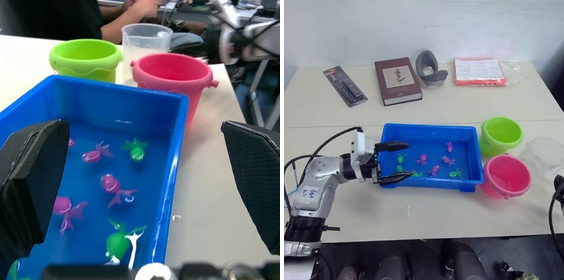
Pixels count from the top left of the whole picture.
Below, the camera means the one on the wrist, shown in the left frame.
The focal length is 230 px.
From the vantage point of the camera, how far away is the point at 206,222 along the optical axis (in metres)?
0.228

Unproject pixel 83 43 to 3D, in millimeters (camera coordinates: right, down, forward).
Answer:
(-101, -171, 398)

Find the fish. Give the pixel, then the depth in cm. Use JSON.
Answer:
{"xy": [114, 188], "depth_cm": 23.7}

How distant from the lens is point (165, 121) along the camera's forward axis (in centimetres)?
29.7

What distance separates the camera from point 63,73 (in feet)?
1.099

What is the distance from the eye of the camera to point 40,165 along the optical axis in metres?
0.064

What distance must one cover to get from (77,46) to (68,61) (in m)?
0.087

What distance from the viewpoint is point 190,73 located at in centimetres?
35.4

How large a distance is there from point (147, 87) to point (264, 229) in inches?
9.88

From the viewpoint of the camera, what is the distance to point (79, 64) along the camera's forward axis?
32.3cm

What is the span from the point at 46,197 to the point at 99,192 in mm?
170

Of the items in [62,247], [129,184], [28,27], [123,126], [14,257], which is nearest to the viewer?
[14,257]

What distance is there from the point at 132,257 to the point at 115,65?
0.268m

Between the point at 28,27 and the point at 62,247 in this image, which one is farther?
the point at 28,27

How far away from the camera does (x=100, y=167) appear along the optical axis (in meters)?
0.266

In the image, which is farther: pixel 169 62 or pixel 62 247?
pixel 169 62

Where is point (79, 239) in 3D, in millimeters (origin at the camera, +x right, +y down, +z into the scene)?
(-53, 87, 197)

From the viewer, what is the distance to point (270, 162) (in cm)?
7.0
